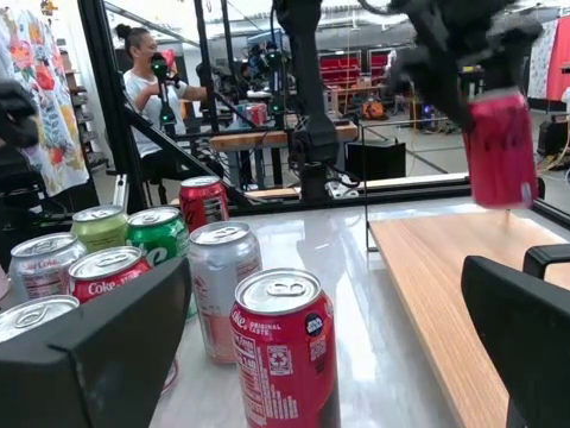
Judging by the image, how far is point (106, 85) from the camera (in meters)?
0.740

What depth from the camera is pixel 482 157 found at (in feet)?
1.356

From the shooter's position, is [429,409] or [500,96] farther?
[500,96]

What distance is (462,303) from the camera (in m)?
0.333

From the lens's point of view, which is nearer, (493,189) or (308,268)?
(493,189)

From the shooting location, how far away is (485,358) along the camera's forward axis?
26.4 centimetres

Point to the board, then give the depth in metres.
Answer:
(451, 285), 0.364 metres

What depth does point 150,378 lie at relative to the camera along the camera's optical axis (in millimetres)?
84

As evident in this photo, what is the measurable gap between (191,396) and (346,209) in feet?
1.665

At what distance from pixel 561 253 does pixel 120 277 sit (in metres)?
0.273

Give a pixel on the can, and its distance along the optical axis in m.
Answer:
(500, 149), 0.398 m

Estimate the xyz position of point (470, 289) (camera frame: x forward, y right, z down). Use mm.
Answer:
(104, 51, 21)

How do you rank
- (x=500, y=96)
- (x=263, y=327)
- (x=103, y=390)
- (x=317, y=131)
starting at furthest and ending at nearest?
(x=317, y=131) > (x=500, y=96) > (x=263, y=327) > (x=103, y=390)

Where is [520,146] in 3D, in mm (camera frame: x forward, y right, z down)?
(396, 249, -71)

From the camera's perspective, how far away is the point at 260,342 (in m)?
0.220

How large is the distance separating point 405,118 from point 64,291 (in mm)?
4291

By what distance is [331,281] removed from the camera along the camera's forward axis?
19.34 inches

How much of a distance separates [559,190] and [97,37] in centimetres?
351.9

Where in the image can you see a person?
(146,76)

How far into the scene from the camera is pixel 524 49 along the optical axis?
416 millimetres
